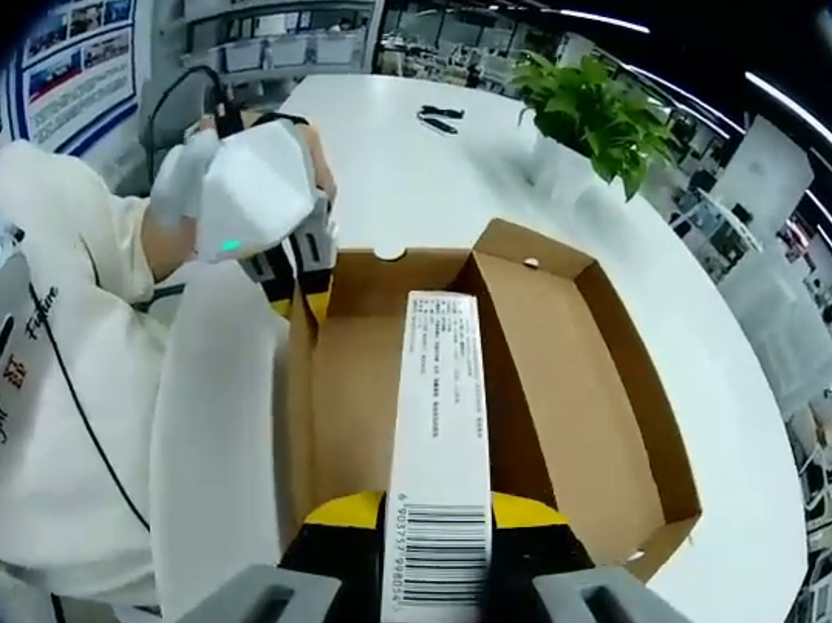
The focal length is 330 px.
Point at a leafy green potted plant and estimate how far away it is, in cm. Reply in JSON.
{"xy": [594, 105], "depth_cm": 40.9}
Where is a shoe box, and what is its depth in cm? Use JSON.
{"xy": [520, 388], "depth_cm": 22.2}
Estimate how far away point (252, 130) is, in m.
0.126
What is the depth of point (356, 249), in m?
0.264
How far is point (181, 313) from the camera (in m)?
0.298
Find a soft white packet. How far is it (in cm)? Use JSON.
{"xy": [438, 442], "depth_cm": 8.7}
